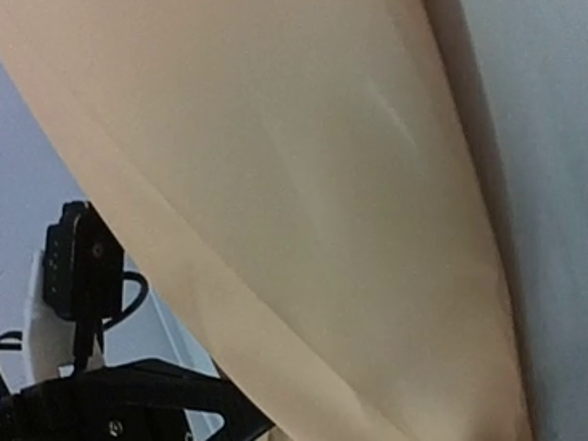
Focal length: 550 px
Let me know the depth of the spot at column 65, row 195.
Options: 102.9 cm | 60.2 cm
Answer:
60.2 cm
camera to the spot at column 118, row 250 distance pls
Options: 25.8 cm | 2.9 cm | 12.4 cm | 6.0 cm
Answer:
25.8 cm
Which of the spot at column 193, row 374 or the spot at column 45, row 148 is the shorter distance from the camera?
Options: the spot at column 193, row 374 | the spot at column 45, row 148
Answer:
the spot at column 193, row 374
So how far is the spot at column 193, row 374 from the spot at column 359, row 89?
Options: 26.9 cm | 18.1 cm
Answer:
18.1 cm
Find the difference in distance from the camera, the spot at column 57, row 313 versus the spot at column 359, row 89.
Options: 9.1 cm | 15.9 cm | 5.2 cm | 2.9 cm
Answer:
15.9 cm
